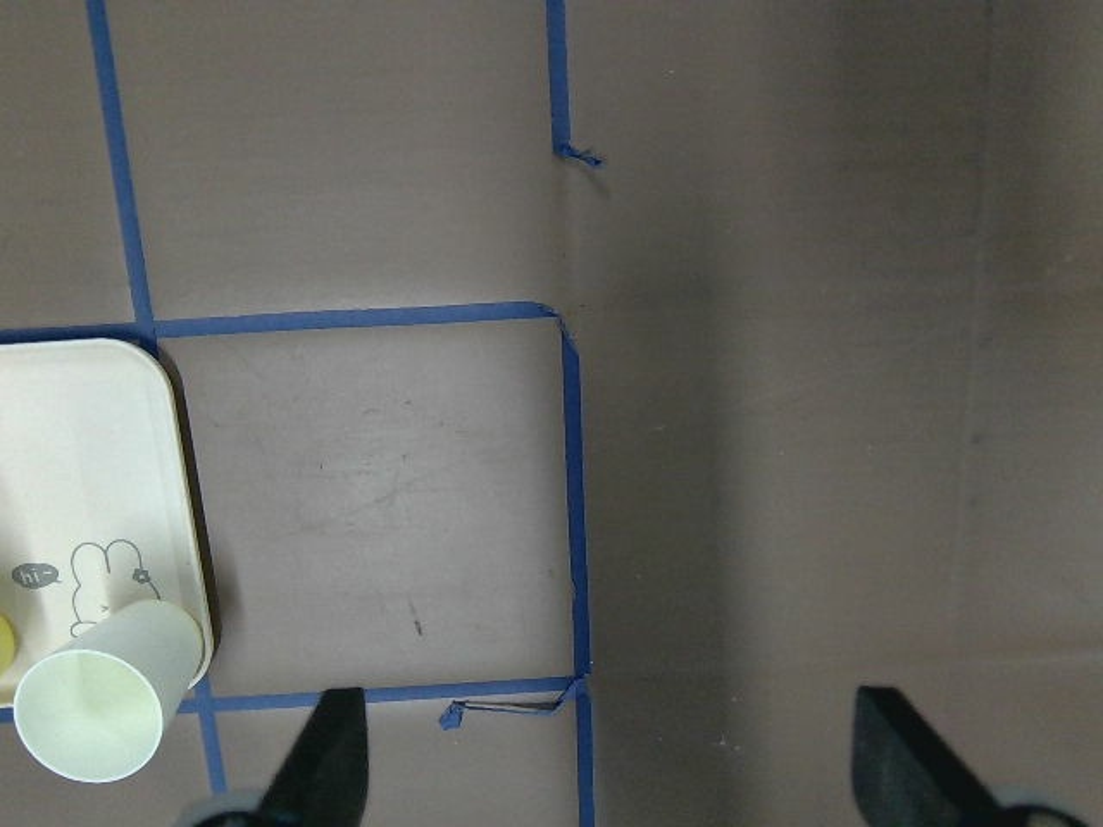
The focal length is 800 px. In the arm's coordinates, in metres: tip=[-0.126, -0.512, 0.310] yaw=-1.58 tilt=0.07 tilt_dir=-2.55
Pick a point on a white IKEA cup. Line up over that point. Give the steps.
White IKEA cup: at (97, 702)
Spot straight below the gripper: (558, 421)
Offset right in the picture ≈ -0.273 m
Offset up in the picture ≈ -0.152 m
Picture right, in the arm's axes = (cos(yaw), sin(yaw)) = (cos(-1.58), sin(-1.58)) = (-0.009, -1.000)
Picture up, in the arm's axes = (-sin(yaw), cos(yaw)) = (1.000, -0.009)
Move = offset right · picture right + offset up · picture up = -0.273 · (-0.009, -1.000) + (-0.152) · (1.000, -0.009) = (-0.150, 0.274) m
New position = tip + move = (-0.126, -0.512) + (-0.150, 0.274) = (-0.276, -0.238) m
Distance to move = √((-0.150)² + 0.274²) = 0.312 m
Lined up already (within 0.02 m)? 0.312 ≥ 0.02, so no
